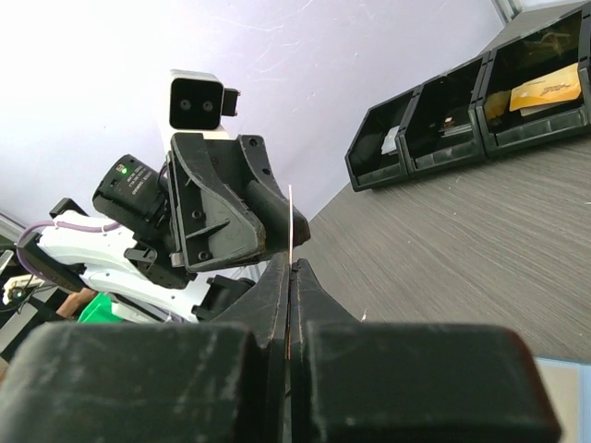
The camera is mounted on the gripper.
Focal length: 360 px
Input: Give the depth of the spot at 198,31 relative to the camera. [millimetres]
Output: 643 millimetres
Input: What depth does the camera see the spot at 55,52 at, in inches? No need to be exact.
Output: 24 inches
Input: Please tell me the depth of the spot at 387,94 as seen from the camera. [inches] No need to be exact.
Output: 30 inches
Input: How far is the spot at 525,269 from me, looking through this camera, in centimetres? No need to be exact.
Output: 37 centimetres
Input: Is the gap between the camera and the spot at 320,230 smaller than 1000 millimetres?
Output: yes
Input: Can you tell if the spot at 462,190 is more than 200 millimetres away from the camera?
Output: yes
